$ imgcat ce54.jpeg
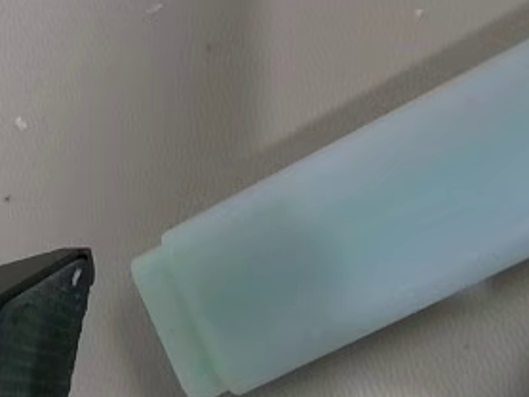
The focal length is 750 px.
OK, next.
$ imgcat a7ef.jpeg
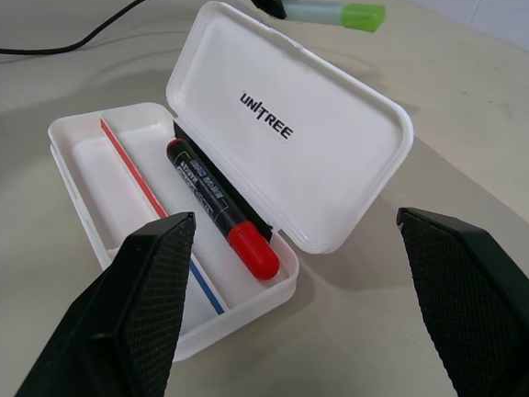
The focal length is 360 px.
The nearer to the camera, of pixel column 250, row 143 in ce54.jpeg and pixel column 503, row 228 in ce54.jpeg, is pixel column 503, row 228 in ce54.jpeg.
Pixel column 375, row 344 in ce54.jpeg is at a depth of 10 centimeters.
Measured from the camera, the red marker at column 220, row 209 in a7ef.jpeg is 19 centimeters away.
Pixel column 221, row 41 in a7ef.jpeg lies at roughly 22 centimeters from the camera.
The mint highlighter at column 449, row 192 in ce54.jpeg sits 9 centimeters from the camera.
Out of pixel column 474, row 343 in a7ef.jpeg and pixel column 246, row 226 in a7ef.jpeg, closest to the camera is pixel column 474, row 343 in a7ef.jpeg.
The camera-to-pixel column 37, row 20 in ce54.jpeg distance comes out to 12 centimeters.
